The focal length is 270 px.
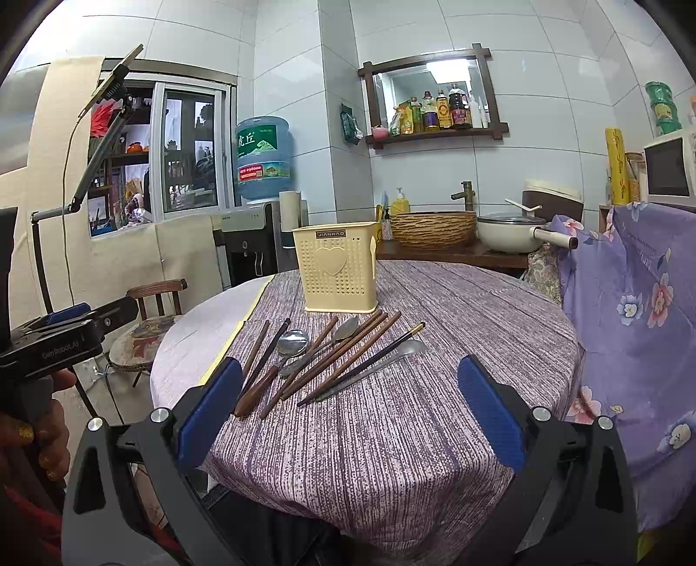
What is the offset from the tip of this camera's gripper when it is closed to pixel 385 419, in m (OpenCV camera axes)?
(0.032, 0.086, 0.086)

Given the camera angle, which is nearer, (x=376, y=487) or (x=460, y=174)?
(x=376, y=487)

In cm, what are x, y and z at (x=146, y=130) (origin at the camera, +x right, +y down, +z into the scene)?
(-99.9, -74.6, 87.6)

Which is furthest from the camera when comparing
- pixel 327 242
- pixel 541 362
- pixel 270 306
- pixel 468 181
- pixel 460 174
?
pixel 460 174

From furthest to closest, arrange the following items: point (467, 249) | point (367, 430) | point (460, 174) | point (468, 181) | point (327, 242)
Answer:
1. point (460, 174)
2. point (468, 181)
3. point (467, 249)
4. point (327, 242)
5. point (367, 430)

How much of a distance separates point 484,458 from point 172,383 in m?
0.348

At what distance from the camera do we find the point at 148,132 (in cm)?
89.1

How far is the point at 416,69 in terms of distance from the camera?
3.603 feet

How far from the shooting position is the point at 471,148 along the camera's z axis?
1.121 meters

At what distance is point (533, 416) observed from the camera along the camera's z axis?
6.1 centimetres

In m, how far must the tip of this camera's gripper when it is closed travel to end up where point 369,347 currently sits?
0.226

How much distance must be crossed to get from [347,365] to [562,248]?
0.784 m

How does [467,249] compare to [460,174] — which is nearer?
[467,249]

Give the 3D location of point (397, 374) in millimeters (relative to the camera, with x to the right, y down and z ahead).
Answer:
(54, 103, 281)

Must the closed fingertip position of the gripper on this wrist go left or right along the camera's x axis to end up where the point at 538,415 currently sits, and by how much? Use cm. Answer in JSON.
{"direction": "right", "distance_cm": 5.9}

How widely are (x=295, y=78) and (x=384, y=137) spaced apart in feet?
1.868

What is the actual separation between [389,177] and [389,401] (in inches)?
52.81

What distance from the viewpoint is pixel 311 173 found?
45.60 inches

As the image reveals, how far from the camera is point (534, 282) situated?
75.2cm

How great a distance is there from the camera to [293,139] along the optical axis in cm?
115.3

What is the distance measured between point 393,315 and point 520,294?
0.907 feet

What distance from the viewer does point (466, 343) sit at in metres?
0.325

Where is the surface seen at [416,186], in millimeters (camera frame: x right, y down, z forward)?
(359, -501, 1323)

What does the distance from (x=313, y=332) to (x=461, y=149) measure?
1219mm

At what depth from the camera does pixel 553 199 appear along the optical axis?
0.798 m

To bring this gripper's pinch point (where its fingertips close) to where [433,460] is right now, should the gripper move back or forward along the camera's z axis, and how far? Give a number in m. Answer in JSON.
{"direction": "forward", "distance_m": 0.032}

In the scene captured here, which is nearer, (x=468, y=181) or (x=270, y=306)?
(x=270, y=306)
